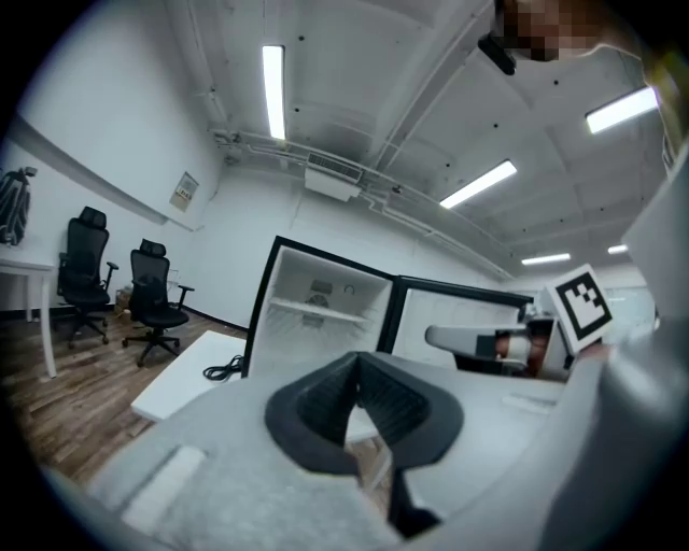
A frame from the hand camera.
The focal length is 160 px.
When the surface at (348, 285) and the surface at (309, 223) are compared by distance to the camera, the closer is the surface at (348, 285).
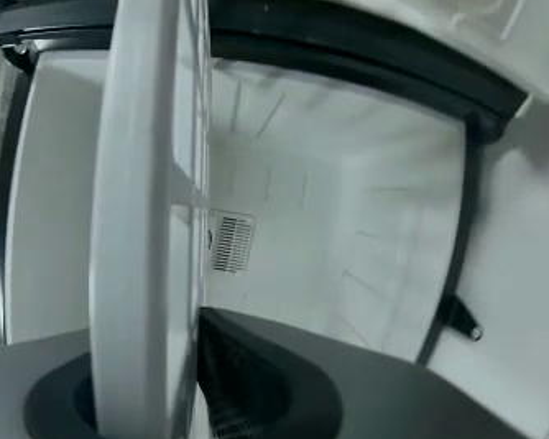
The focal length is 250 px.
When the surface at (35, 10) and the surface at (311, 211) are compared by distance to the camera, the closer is the surface at (35, 10).
